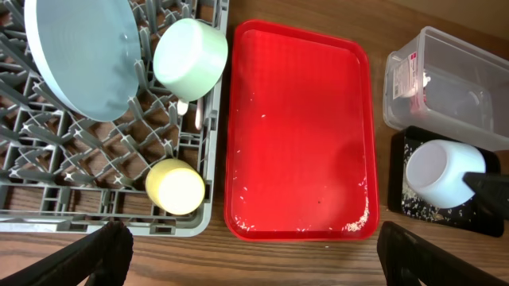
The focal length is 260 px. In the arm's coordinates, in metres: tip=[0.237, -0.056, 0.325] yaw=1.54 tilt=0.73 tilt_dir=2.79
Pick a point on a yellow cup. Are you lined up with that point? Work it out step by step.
Yellow cup: at (173, 183)
Spot straight below the gripper: (201, 213)
Error right in the image ~ -0.035 m
Error up in the image ~ 0.036 m
Image right, in the arm's axes = (cos(yaw), sin(yaw)) = (cos(1.54), sin(1.54)) = (0.031, 1.000)
Image up, in the arm's axes = (-sin(yaw), cos(yaw)) = (-1.000, 0.031)
Move = error right * image right + error up * image up = -0.035 * (0.031, 1.000) + 0.036 * (-1.000, 0.031) = (-0.037, -0.034) m
New position = tip + move = (0.237, -0.056) + (-0.037, -0.034) = (0.200, -0.090) m
Distance to move = sqrt((-0.037)**2 + (-0.034)**2) = 0.050 m
Lined up (within 0.02 m)? 0.050 >= 0.02, so no
